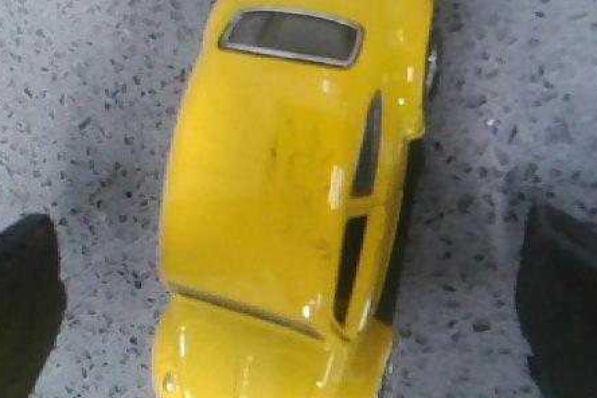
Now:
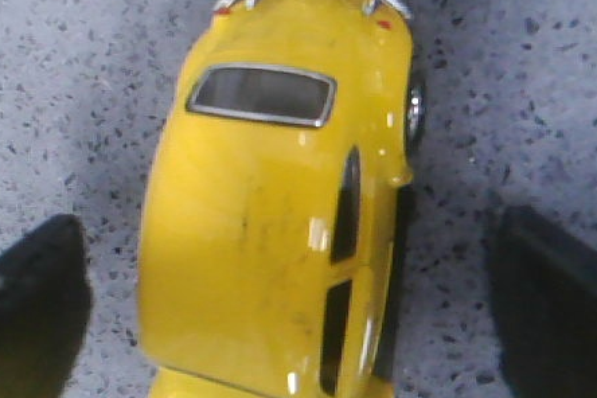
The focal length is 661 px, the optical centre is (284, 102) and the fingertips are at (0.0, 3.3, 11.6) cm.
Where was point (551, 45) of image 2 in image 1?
[563, 13]
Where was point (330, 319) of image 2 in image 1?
[346, 249]
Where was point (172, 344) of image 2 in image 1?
[193, 267]
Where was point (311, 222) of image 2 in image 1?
[336, 153]
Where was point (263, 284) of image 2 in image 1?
[287, 210]
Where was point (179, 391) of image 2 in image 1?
[191, 319]
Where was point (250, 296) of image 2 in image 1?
[274, 221]
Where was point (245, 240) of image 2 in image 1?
[273, 167]
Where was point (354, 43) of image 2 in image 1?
out of view
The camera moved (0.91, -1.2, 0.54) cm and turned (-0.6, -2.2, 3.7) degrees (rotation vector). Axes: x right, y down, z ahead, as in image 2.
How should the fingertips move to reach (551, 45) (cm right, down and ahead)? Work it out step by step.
Same point in image 1: (563, 13)
Lens distortion: small
Corrected for the turn = (563, 13) rotated by (0.6, 2.2, -3.7) degrees = (587, -15)
Disparity in y = -15 − 45 = -60 px
Pixels from centre = -15 − 102 = -117 px
Depth = (focal length × move down − pixels from centre × move ahead) ÷ disparity = (661 × (-1.2) − (-117) × 0.54) ÷ (-60) = (-793.2 − (-63.18)) ÷ (-60) = -730.02 ÷ (-60) = 12.2 cm
Right of the camera = (x − centre x) × depth ÷ focal length = (551 − 284) × 12.2 ÷ 661 = 4.9 cm
Down from the camera = (y − centre y) × depth ÷ focal length = (45 − 102) × 12.2 ÷ 661 = -1.1 cm
From the fingertips = (right, down, depth) − fingertips = (4.9, -1.1, 12.2) − (0.0, 3.3, 11.6) = (4.9, -4.4, 0.6) cm
Between the fingers? no
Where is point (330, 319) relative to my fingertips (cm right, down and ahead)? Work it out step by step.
Same point in image 1: (346, 249)
Lens distortion: small
Corrected for the turn = (346, 249) rotated by (0.6, 2.2, -3.7) degrees = (381, 237)
Disparity in y = 237 − 319 = -82 px
Pixels from centre = 237 − 102 = 135 px
Depth = (focal length × move down − pixels from centre × move ahead) ÷ disparity = (661 × (-1.2) − 135 × 0.54) ÷ (-82) = (-793.2 − 72.9) ÷ (-82) = -866.1 ÷ (-82) = 10.6 cm
Right of the camera = (x − centre x) × depth ÷ focal length = (330 − 284) × 10.6 ÷ 661 = 0.7 cm
Down from the camera = (y − centre y) × depth ÷ focal length = (319 − 102) × 10.6 ÷ 661 = 3.5 cm
From the fingertips = (right, down, depth) − fingertips = (0.7, 3.5, 10.6) − (0.0, 3.3, 11.6) = (0.7, 0.2, -1.0) cm
Between the fingers? yes
